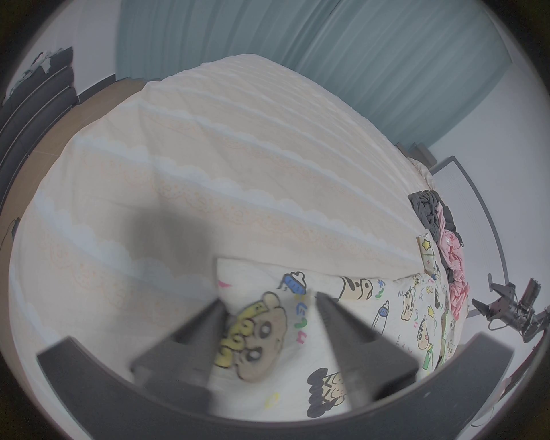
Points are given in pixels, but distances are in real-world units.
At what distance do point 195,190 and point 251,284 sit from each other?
0.249 ft

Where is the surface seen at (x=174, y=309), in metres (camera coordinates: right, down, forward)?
(-0.054, 0.049, 0.064)

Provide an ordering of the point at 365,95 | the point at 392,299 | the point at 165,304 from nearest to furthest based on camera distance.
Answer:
the point at 165,304 → the point at 392,299 → the point at 365,95

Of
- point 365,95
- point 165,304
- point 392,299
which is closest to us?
point 165,304

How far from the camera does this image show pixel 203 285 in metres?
0.08

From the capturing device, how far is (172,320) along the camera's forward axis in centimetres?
6.1

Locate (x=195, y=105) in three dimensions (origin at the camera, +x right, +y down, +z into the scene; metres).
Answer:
(-0.098, -0.142, 0.143)

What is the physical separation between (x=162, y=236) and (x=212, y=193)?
0.05 meters

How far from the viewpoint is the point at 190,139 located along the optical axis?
0.388 ft

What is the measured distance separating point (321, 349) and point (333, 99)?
81.3cm

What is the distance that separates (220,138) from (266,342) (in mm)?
172

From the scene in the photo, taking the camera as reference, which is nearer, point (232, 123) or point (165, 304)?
point (165, 304)

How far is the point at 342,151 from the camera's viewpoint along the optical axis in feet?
0.80

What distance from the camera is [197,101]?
0.490 feet

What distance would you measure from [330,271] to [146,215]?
14.2cm

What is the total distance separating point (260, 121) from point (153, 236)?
0.18m

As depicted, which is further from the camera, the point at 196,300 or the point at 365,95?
the point at 365,95

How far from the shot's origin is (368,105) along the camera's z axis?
94.8cm

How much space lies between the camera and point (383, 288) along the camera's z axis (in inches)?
4.76

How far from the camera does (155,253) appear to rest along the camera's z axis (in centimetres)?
7.2

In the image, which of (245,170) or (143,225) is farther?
(245,170)

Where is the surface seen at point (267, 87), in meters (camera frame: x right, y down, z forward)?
(-0.015, -0.299, 0.268)

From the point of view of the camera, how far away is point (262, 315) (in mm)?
77
